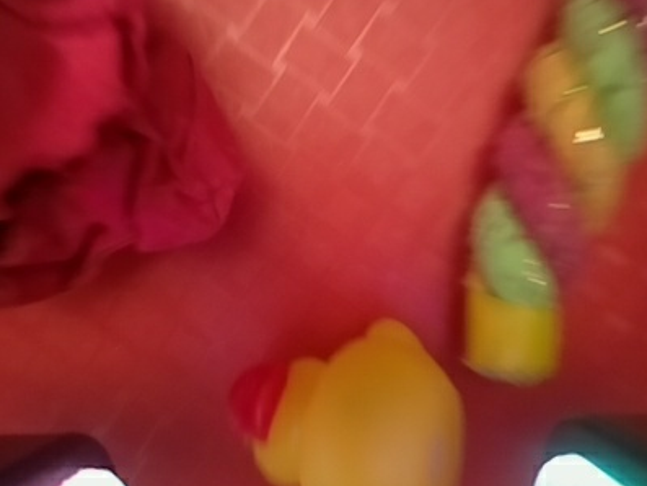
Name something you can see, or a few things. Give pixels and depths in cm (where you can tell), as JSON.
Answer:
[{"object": "braided rope", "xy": [574, 155]}, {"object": "duck", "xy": [370, 450], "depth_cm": 6.3}]

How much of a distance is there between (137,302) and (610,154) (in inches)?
2.83

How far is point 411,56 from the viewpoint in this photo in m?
0.082

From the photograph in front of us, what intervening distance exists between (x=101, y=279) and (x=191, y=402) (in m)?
0.025

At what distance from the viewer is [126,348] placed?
85mm

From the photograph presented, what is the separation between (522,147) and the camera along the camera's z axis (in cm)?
7.4

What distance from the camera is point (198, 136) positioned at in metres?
0.064

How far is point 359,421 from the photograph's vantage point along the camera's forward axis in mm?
65

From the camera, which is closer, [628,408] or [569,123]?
[569,123]

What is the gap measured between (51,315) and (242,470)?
0.041 metres

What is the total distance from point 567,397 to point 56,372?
0.285 feet

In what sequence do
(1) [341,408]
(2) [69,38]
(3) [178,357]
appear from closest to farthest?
1. (2) [69,38]
2. (1) [341,408]
3. (3) [178,357]

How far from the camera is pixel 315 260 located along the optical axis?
0.086 m

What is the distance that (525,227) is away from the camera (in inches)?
2.90

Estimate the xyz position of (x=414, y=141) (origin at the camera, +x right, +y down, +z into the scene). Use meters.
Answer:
(0.014, -0.016, 0.084)

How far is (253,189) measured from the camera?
0.273 feet

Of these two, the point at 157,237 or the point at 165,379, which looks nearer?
the point at 157,237

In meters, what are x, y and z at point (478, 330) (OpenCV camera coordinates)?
(0.023, 0.013, 0.079)
